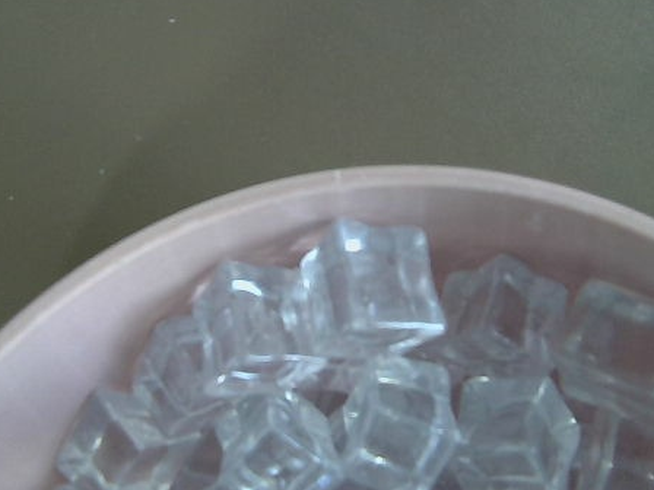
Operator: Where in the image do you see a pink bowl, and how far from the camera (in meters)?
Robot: (x=32, y=369), 0.129 m
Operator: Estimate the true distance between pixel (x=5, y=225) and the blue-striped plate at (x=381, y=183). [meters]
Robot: Not in this picture
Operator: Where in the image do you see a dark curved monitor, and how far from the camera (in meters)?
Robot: Not in view
